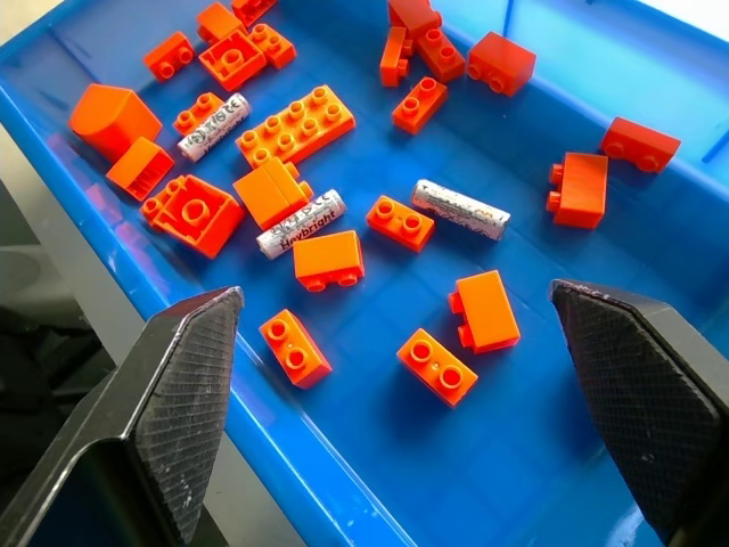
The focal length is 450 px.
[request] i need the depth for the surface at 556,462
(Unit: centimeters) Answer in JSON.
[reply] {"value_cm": 16.3}
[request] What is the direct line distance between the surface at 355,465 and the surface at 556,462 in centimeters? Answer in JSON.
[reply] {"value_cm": 7.5}
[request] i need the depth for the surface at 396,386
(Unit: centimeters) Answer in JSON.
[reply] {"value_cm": 18.4}
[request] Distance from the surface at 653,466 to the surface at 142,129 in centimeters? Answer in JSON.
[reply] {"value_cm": 27.1}
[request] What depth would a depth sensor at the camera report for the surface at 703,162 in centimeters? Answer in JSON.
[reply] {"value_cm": 18.9}
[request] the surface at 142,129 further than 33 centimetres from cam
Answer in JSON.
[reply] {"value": false}
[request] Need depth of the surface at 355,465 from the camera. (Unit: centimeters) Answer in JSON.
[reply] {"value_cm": 17.6}
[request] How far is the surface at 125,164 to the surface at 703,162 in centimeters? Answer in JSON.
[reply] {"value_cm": 27.8}
